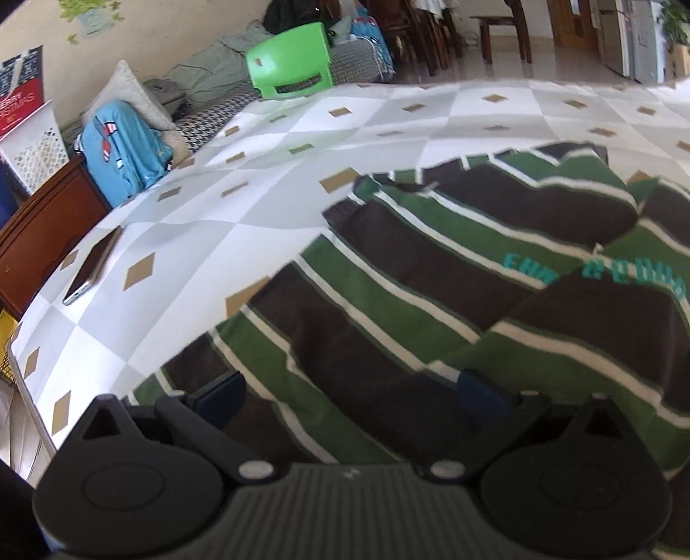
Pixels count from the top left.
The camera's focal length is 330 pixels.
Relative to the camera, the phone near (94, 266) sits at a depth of 36.2 centimetres.
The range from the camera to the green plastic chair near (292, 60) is 81.7 centimetres.
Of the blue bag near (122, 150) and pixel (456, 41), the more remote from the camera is pixel (456, 41).
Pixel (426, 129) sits 48.4 centimetres from the camera.
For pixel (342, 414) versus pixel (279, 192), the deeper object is pixel (279, 192).
